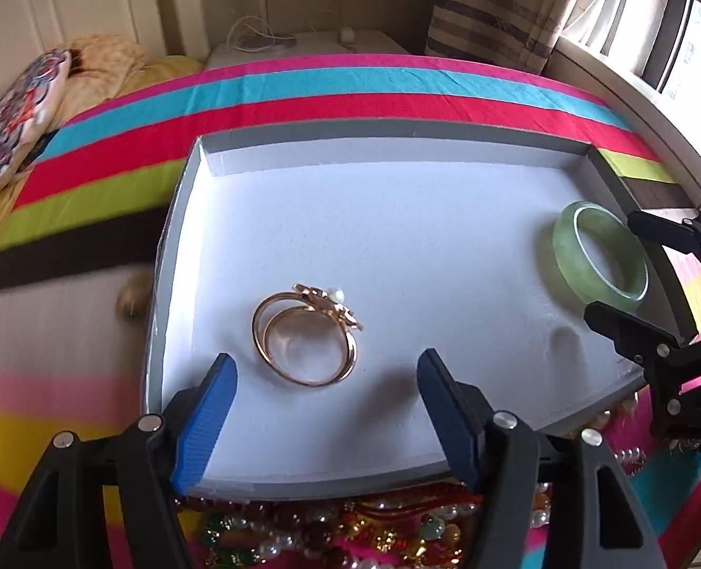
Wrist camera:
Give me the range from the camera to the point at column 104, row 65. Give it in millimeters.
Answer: 480
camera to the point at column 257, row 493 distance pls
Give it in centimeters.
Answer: 9
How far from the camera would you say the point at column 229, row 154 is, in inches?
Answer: 7
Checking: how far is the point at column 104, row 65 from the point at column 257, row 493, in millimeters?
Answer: 921
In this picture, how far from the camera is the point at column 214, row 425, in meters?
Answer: 0.09
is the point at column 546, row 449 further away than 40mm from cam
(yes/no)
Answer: Yes
